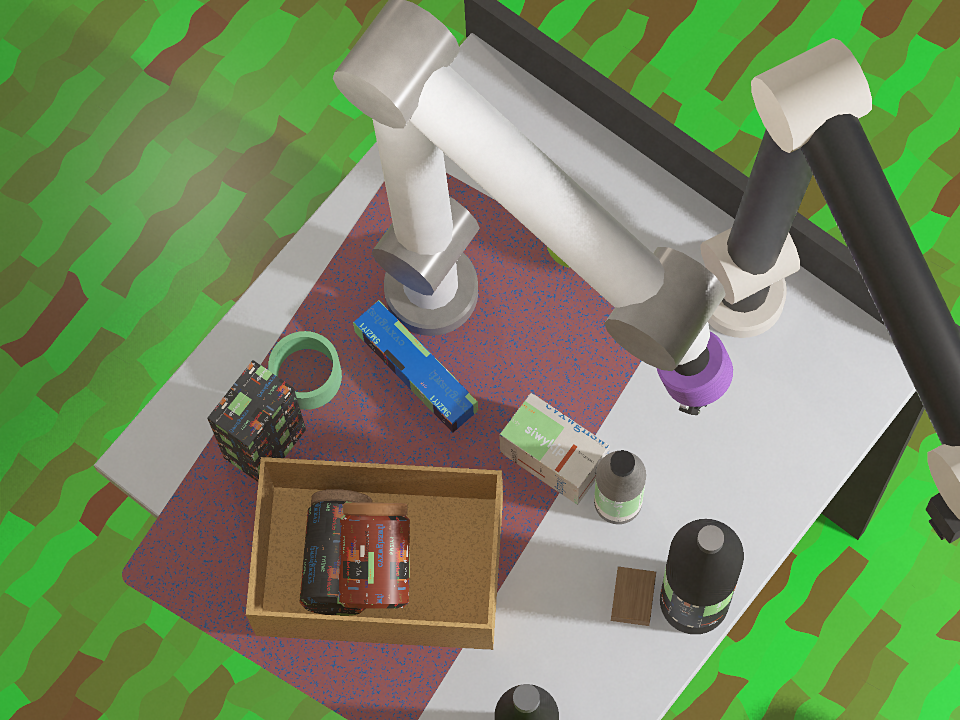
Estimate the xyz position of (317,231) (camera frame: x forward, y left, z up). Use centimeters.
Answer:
(329.7, 21.7, 17.1)

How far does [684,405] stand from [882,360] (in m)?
0.45

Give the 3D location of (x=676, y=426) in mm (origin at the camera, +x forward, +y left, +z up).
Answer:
(3199, -254, -86)

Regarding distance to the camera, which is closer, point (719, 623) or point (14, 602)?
point (719, 623)

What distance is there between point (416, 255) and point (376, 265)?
0.829 feet

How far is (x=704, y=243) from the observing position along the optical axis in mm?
3096

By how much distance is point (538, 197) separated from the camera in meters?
2.65

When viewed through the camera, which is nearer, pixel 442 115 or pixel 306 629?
pixel 442 115

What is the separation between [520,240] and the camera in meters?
3.29

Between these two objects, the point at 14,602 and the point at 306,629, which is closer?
the point at 306,629

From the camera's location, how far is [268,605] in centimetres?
313.0

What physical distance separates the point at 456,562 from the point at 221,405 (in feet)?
1.20

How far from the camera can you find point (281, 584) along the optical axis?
123.57 inches

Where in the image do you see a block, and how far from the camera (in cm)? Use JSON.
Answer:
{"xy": [633, 596], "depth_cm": 310.1}

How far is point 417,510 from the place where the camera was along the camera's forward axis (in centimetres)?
316.6

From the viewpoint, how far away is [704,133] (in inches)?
169.38

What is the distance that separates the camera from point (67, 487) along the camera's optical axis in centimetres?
412.0

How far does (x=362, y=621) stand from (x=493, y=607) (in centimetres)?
16.1
